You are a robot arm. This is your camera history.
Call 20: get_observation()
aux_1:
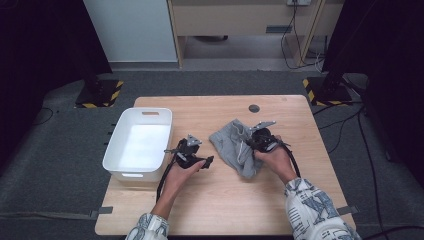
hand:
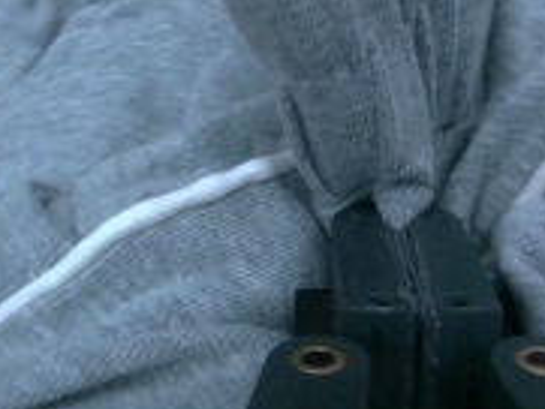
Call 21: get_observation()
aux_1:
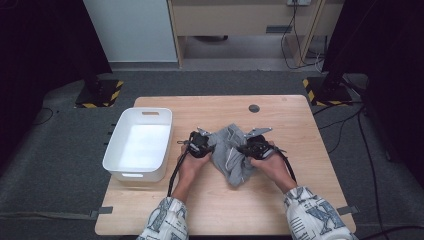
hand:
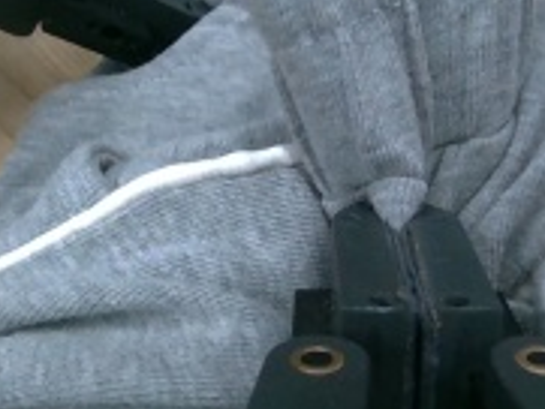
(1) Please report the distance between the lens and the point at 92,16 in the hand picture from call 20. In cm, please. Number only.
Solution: 17
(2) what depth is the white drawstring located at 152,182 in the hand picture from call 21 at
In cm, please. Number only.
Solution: 12
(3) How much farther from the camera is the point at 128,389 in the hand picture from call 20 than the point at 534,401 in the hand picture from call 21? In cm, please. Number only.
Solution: 4
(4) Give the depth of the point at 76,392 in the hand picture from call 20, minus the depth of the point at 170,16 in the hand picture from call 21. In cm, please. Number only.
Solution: -7
